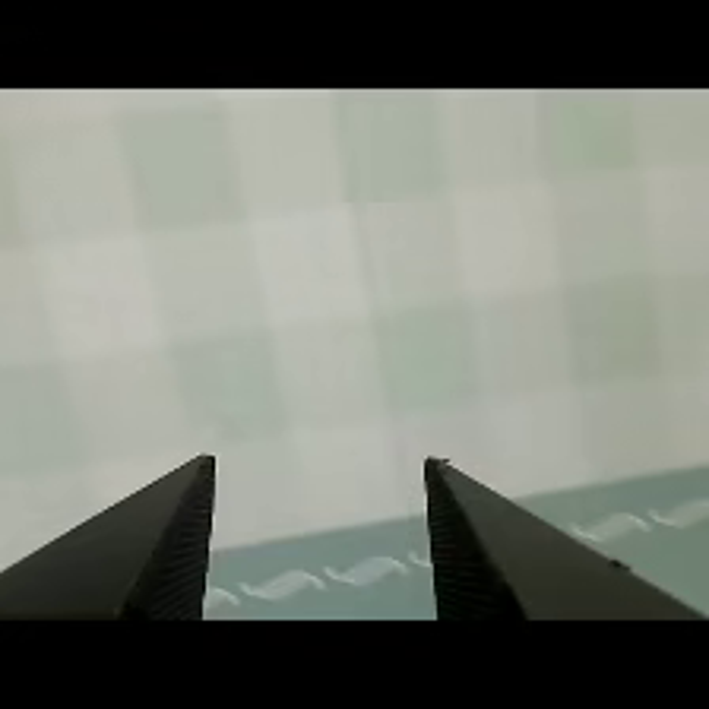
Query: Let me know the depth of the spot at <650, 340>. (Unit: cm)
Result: around 30.7cm
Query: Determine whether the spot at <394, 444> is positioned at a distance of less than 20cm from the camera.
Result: no
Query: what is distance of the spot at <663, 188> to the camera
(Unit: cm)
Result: around 29.9cm
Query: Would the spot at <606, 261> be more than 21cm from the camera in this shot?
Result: yes
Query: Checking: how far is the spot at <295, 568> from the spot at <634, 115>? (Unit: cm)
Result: around 22.0cm
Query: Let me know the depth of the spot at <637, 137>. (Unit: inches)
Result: around 11.6in
